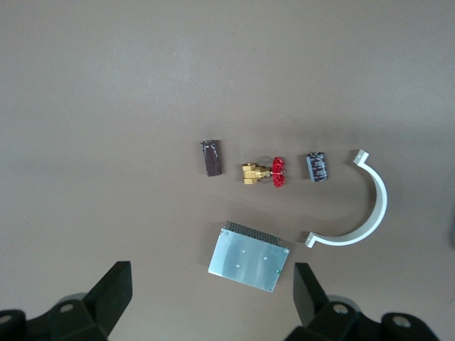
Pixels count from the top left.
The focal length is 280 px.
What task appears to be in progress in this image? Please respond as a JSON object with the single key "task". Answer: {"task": "picking up or sorting small hardware parts from a flat surface"}
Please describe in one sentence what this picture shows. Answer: Several small hardware parts, including two dark cylinders, a brass fitting with a red wheel, a flat metal piece and a white curved piece, lie on a plain grey surface in front of an open black gripper.
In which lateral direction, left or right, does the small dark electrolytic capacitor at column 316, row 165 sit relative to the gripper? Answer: right
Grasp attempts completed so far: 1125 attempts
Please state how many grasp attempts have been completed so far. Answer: 1125 attempts
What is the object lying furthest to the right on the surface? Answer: A white curved handle-like piece
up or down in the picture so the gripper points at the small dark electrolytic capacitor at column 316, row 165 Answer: up
